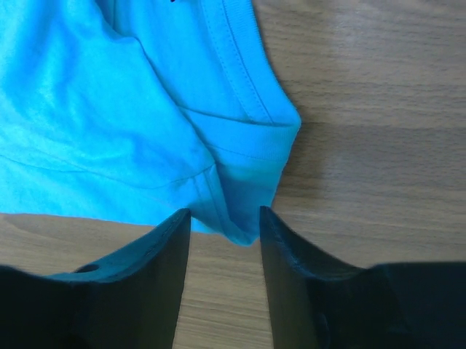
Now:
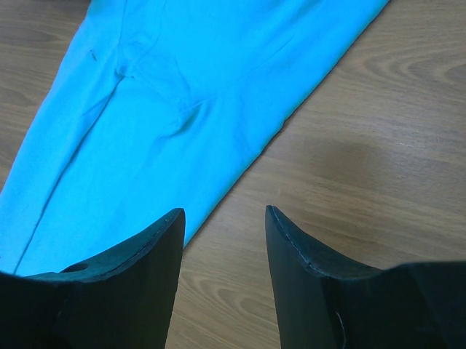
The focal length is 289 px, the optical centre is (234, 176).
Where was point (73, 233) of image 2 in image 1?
out of view
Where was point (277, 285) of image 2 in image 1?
on the gripper
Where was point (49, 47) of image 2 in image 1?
out of view
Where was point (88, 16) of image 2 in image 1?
out of view
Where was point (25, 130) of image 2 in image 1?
out of view
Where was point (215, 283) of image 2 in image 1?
hidden
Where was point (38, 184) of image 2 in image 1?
out of view
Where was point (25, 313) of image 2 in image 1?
on the gripper
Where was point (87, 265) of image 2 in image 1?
on the gripper
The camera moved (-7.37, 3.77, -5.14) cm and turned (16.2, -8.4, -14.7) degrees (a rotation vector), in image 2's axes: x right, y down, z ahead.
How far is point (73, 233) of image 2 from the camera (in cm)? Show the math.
Match in image 1: out of view, so can't triangulate
Estimated depth ≈ 34.2 cm
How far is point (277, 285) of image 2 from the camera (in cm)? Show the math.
Match in image 1: it moves with the camera, so can't triangulate
Estimated depth ≈ 10.9 cm
